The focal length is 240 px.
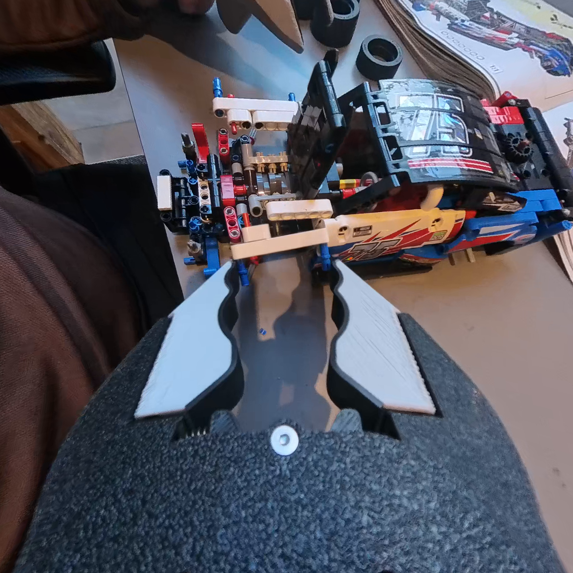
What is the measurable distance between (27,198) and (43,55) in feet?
0.47

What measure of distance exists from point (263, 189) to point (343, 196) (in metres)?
0.05

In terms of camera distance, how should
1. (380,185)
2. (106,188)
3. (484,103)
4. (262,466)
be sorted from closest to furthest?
(262,466) → (380,185) → (484,103) → (106,188)

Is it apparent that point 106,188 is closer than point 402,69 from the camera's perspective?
No

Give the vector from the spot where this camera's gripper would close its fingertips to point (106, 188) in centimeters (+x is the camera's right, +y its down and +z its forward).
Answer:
(-21.5, -10.4, 13.6)

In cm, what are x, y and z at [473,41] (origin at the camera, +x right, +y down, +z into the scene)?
(18.3, -24.0, 23.5)

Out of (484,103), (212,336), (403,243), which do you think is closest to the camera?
(212,336)

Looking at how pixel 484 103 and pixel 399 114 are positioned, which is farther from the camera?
pixel 484 103

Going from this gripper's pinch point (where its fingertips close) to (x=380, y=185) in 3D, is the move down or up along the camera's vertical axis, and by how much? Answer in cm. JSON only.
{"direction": "up", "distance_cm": 4.1}

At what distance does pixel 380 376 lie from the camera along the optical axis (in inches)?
2.75

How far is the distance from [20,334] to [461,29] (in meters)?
0.45

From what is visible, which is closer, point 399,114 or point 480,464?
point 480,464

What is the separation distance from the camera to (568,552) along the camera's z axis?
0.16 m

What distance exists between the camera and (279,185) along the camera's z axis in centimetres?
16.3

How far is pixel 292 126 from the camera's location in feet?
0.49

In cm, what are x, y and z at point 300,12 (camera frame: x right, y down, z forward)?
(1.4, -27.5, 24.1)

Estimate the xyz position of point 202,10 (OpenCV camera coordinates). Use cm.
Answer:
(-7.5, -24.7, 21.5)

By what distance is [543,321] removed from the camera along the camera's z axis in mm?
198

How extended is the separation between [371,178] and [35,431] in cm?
24.2

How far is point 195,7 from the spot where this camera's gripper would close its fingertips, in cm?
24.9

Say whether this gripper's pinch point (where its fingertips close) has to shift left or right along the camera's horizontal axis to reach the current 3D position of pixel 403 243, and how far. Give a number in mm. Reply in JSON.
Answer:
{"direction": "right", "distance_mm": 78}

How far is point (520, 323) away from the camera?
19.5 centimetres

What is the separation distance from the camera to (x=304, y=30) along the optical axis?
0.807 ft

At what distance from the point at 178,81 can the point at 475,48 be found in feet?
0.91

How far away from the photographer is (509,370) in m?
0.18

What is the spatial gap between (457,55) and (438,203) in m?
0.18

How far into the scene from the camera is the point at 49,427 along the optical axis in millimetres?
142
